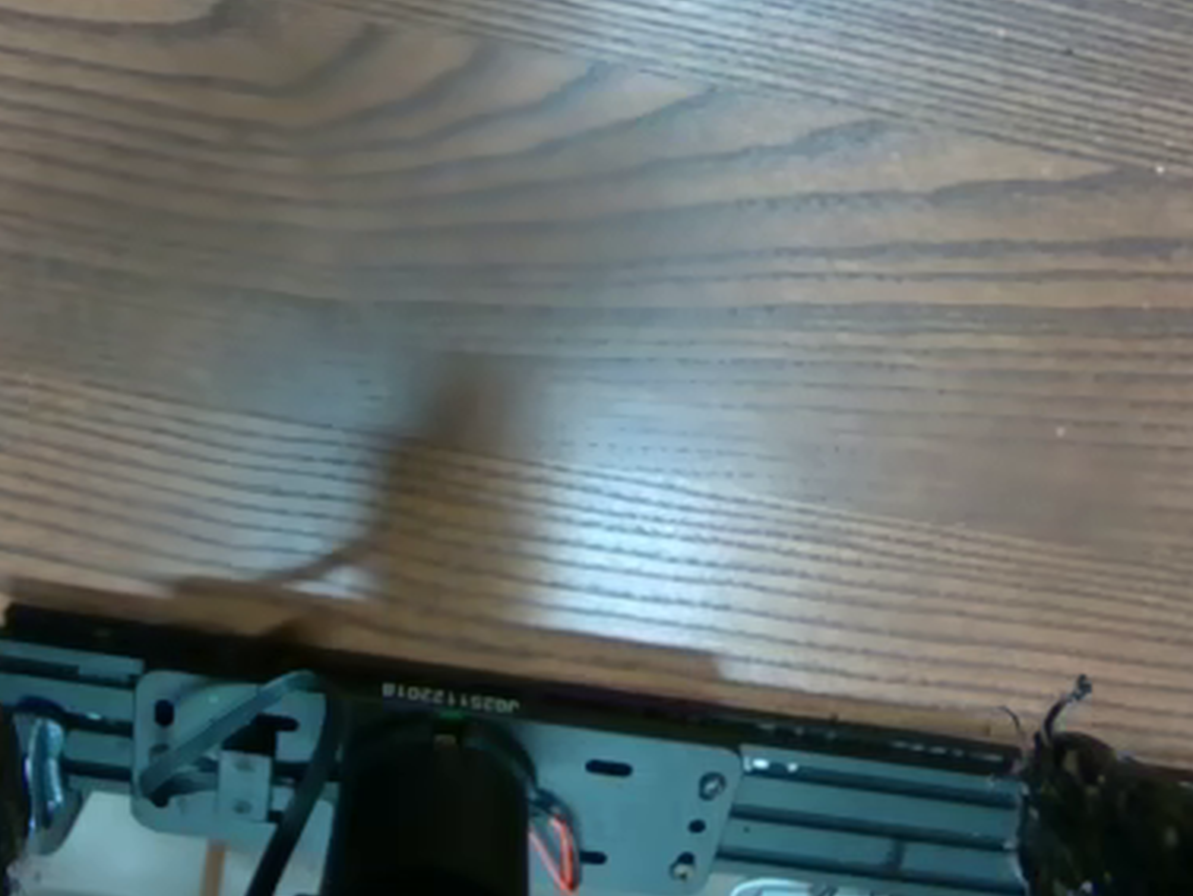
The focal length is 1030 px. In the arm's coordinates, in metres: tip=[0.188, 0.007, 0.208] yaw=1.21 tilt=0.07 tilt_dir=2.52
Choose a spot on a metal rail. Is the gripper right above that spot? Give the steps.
Metal rail: pixel (852, 770)
Where the gripper would land: (525, 238)
Offset right in the image ≈ 0.115 m
Offset up in the image ≈ -0.185 m
Image right, in the arm's axes = (cos(yaw), sin(yaw)) = (cos(1.21), sin(1.21)) = (0.353, 0.936)
Image up, in the arm's axes = (-sin(yaw), cos(yaw)) = (-0.936, 0.353)
Move = offset right × image right + offset up × image up = 0.115 × (0.353, 0.936) + (-0.185) × (-0.936, 0.353) = (0.214, 0.042) m
New position = tip + move = (0.188, 0.007) + (0.214, 0.042) = (0.402, 0.049) m
Length of the move = √(0.214² + 0.042²) = 0.218 m
Lined up (within 0.02 m)? 0.218 ≥ 0.02, so no
